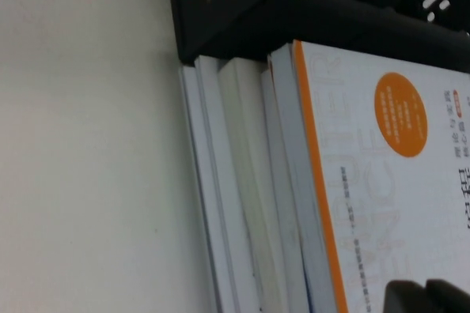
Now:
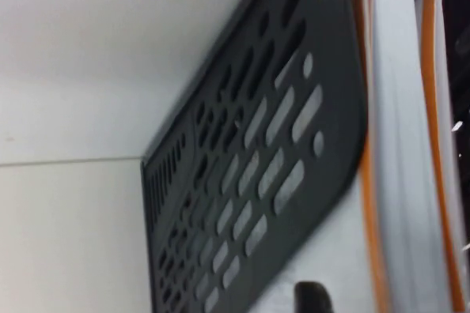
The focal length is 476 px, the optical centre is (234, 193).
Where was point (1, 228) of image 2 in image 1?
out of view
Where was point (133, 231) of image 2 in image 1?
out of view
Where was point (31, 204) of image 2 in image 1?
out of view
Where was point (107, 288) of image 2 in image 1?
out of view
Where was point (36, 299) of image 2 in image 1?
out of view
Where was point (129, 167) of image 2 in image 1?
out of view
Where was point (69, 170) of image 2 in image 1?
out of view
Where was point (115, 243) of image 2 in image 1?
out of view
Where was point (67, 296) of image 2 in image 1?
out of view
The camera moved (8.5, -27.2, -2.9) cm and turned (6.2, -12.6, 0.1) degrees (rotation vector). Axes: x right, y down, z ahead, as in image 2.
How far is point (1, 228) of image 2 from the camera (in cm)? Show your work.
In image 1: out of view, so can't triangulate
Estimated depth ≈ 35.9 cm
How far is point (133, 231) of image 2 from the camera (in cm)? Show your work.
In image 1: out of view, so can't triangulate
Estimated depth ≈ 39.8 cm
